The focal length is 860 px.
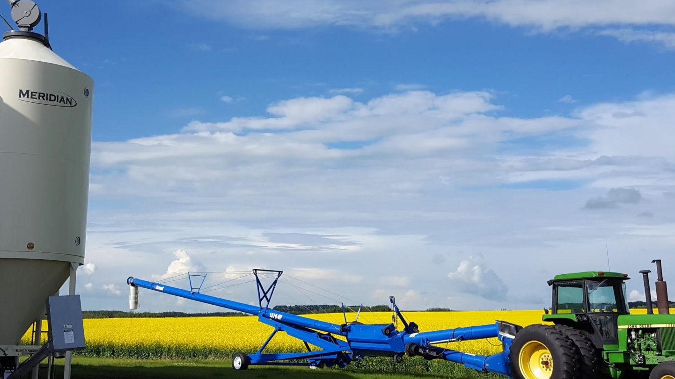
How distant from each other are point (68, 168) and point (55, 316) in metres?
2.50

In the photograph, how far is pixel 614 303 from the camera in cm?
1855

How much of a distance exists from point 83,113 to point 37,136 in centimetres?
105

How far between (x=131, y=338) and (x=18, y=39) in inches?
888

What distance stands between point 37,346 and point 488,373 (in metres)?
12.7

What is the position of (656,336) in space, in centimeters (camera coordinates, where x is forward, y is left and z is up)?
(1750, -612, -283)

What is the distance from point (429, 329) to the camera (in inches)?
1555

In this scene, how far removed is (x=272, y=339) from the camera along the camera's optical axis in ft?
116

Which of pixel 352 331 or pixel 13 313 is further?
pixel 352 331

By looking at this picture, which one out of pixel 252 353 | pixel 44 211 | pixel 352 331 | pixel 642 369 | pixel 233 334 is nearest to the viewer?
pixel 44 211

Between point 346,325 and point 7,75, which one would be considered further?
point 346,325

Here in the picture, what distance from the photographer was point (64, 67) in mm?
14200

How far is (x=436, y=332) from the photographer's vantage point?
20515 mm

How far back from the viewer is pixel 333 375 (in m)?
22.6

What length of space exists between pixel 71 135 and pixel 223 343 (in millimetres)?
19457

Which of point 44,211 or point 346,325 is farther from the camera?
point 346,325

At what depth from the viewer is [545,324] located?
19.7 metres

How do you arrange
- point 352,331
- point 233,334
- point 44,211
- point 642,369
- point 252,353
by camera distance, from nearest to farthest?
point 44,211, point 642,369, point 352,331, point 252,353, point 233,334

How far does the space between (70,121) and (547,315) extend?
436 inches

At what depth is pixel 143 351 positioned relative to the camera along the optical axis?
104 feet

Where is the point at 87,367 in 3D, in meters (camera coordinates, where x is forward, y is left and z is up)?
(25.66, 7.50, -5.34)

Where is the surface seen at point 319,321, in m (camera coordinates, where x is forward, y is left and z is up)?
(23.66, 0.50, -3.57)

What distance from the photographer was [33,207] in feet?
44.3
